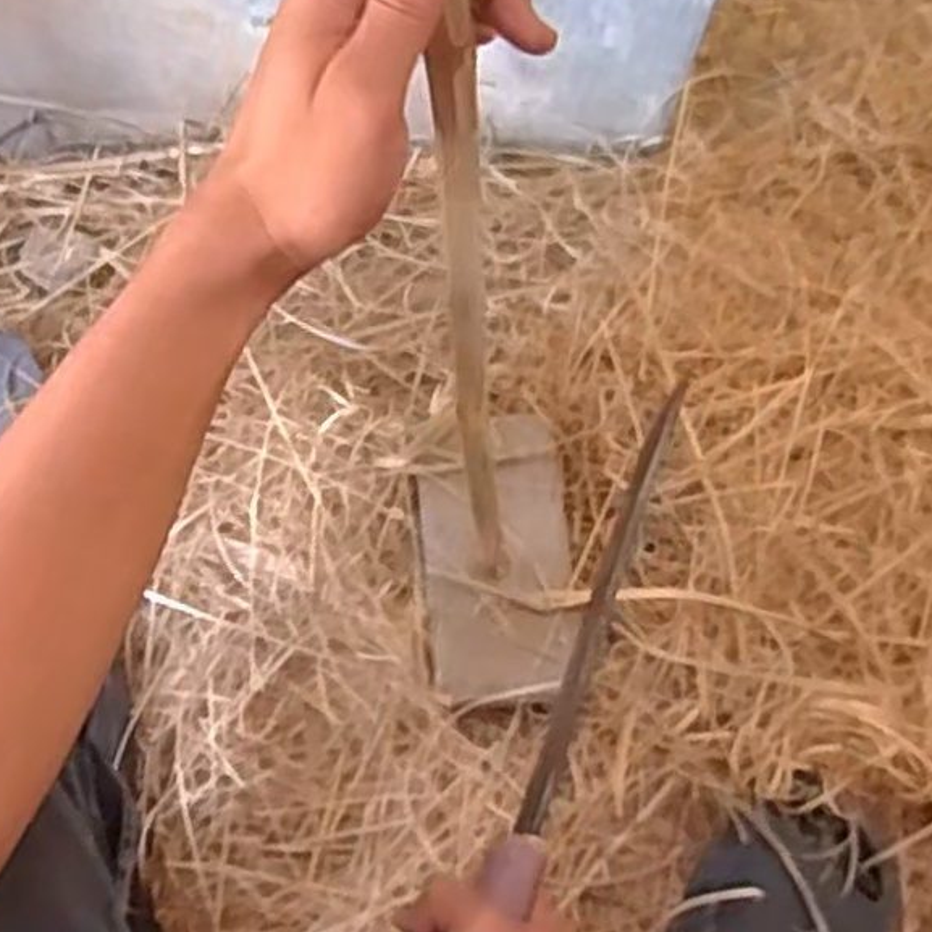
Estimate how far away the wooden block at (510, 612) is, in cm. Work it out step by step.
Endpoints: (497, 416), (528, 701)
Real span ≈ 20.5 cm
Span in the image = √((528 - 497)² + (701 - 416)²) = 287 px
Focal length ≈ 1160 px
Depth = focal length × real span / span in the image = 1160 × 20.5 / 287 = 82.9 cm
